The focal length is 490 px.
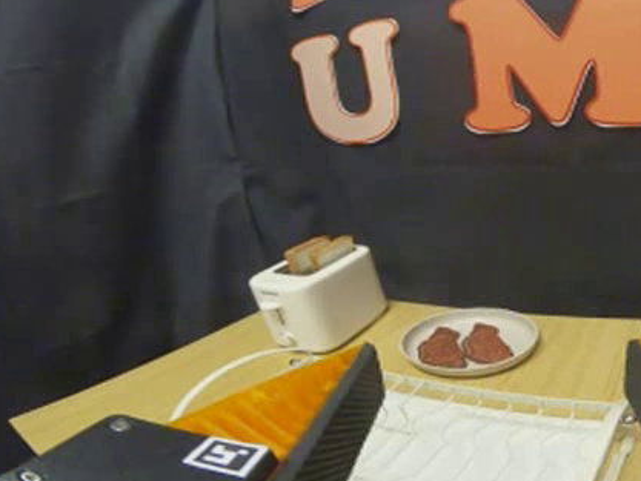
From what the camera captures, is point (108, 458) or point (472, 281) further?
point (472, 281)

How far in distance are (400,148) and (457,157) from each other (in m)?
0.113

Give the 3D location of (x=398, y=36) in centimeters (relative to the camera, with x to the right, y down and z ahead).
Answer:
(12.2, -35.0, 78.2)

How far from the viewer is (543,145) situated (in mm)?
664

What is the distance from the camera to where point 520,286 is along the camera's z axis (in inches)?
29.77

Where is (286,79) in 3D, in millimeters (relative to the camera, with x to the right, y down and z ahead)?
(-83, -330, 989)

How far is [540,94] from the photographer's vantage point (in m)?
0.644

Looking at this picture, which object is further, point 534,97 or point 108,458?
point 534,97

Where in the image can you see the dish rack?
(489, 467)

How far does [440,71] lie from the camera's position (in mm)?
748

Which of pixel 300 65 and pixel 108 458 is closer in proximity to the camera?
pixel 108 458

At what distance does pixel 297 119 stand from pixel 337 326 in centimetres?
45.8

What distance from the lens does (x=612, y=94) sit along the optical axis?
57.0cm

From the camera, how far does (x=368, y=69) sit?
843mm

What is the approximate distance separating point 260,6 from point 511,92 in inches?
23.91

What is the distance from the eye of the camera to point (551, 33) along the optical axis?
23.75 inches

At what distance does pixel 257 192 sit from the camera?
1.118m

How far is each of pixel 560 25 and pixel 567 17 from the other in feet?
0.055

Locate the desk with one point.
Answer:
(597,363)
